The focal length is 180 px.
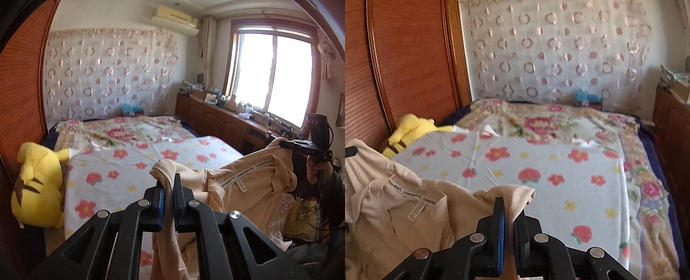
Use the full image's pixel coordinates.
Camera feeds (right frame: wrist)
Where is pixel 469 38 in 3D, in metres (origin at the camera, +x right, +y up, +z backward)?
(-0.600, 1.360, -2.062)

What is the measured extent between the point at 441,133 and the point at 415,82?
732 millimetres

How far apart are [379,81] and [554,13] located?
1786 millimetres

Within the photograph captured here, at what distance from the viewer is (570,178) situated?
358mm

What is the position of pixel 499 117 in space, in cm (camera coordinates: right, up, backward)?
(-13.0, 17.3, -133.9)

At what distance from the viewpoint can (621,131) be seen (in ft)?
3.50

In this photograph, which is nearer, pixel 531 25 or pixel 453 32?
pixel 453 32

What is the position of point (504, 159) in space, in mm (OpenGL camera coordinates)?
(-31, -46, -434)

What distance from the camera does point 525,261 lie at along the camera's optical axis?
6.5 centimetres

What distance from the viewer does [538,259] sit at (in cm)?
6.6

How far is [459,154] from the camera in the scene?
46.2 centimetres

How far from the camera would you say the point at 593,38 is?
1.60 metres

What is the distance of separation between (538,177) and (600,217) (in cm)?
15.1

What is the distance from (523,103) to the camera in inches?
61.27

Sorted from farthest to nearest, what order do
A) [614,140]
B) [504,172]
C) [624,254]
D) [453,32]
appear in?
[453,32], [614,140], [504,172], [624,254]

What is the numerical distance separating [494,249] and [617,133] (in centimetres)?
117.5

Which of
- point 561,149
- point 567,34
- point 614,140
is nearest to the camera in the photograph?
point 561,149

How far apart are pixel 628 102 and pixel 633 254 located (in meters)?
1.79

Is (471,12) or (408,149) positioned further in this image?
(471,12)

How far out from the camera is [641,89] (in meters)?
1.61

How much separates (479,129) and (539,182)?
86.5cm

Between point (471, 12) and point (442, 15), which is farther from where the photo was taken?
point (471, 12)

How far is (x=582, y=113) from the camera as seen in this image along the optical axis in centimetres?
132.5
